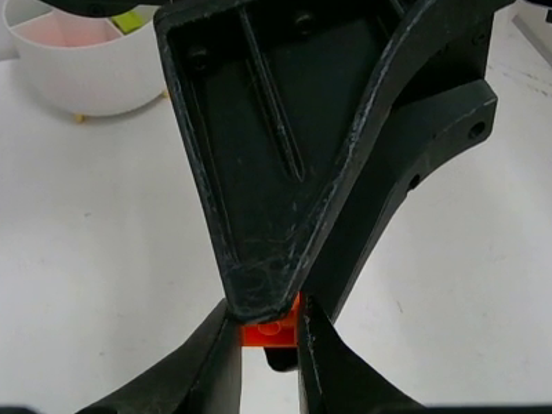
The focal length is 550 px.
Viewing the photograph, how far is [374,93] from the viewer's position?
0.436 feet

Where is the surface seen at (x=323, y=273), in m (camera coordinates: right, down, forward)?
(0.014, 0.019, 0.155)

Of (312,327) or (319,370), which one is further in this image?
(312,327)

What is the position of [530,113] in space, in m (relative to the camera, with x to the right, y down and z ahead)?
(0.256, -0.094, 0.545)

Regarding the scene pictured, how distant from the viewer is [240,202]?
5.14 inches

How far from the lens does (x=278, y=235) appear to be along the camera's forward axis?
0.12 meters

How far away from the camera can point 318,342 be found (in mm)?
106

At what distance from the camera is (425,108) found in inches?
7.21

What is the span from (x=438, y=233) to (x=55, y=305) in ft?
1.02

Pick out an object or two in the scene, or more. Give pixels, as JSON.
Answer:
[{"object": "small orange plastic lego brick", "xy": [268, 334]}]

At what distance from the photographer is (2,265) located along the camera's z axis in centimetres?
44.2

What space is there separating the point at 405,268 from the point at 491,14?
284mm

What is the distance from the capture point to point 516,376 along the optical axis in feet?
1.23

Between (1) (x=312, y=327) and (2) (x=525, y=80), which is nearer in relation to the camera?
(1) (x=312, y=327)

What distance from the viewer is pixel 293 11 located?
147 millimetres

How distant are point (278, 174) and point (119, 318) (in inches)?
12.42

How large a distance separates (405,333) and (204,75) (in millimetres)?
301

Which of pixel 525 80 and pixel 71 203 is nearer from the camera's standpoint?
pixel 71 203
